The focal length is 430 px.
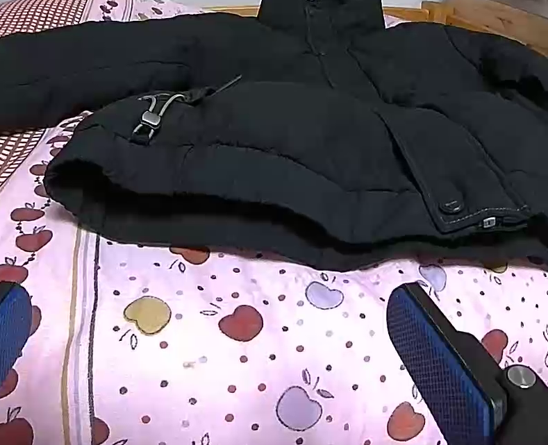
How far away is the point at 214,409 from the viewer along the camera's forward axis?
0.15 m

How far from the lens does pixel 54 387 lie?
142 millimetres

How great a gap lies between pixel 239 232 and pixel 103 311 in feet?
0.25

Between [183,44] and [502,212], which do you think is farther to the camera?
[183,44]

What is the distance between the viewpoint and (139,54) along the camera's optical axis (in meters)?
0.45

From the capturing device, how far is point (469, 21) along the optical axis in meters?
0.93

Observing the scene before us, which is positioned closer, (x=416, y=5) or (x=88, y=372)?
(x=88, y=372)

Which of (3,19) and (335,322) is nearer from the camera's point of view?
(335,322)

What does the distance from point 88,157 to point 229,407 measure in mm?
131

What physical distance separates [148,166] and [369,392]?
15.0 cm

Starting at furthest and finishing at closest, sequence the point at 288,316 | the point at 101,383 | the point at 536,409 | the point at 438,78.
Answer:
1. the point at 438,78
2. the point at 288,316
3. the point at 101,383
4. the point at 536,409

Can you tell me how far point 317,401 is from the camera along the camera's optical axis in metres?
0.17

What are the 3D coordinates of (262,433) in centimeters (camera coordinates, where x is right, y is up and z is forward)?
(-0.2, -8.3, 15.4)

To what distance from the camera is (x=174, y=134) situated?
0.23 meters

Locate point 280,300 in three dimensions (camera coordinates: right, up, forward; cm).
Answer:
(0.4, -3.6, 19.5)

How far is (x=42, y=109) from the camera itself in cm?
33.4

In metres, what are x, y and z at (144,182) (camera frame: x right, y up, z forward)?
(-0.062, 0.019, 0.199)

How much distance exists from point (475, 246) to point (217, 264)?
0.14m

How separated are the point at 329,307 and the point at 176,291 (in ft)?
0.23

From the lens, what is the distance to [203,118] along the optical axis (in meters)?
0.24

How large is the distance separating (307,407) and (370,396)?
0.03 meters

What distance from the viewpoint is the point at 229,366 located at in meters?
0.16

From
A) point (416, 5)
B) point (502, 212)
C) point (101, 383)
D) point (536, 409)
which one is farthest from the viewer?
point (416, 5)
